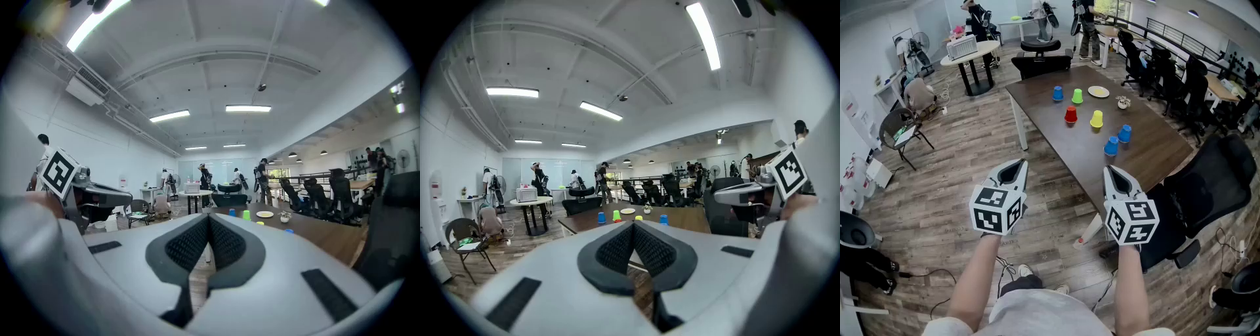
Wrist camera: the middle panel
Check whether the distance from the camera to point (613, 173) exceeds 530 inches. no
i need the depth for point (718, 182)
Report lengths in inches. 32.8
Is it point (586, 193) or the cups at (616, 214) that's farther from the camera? point (586, 193)
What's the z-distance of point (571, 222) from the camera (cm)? 73.1
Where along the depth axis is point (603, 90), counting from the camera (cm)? 240.1
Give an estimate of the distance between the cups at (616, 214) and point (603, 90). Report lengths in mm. 3209
